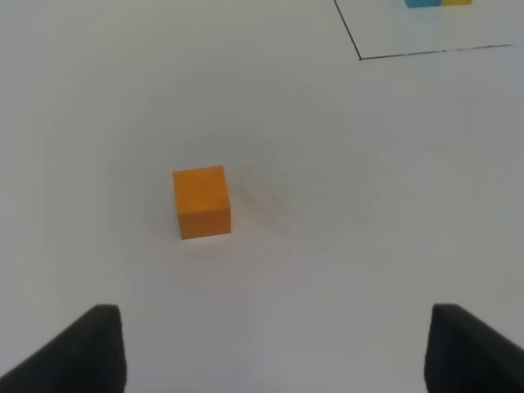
How far ahead along the tool axis is the orange cube at pixel (201, 188) from the TCP?
a: 517 mm
b: 1122 mm
c: 110 mm
d: 238 mm
=> d: 238 mm
To get my fingers lined up with the orange cube at pixel (201, 188), which way and how far do I move sideways?
a: right by 50 mm
b: left by 50 mm
=> b: left by 50 mm
